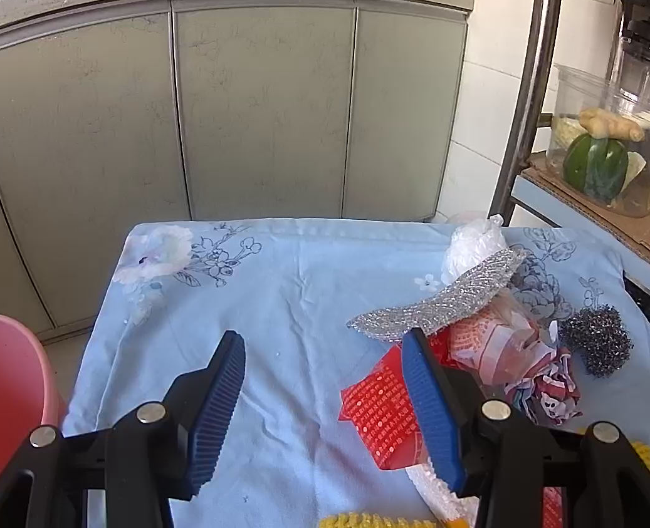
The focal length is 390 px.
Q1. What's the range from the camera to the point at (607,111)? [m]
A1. 0.356 metres.

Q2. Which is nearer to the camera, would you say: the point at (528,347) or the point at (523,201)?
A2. The point at (528,347).

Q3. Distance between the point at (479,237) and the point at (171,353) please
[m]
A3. 0.268 metres.

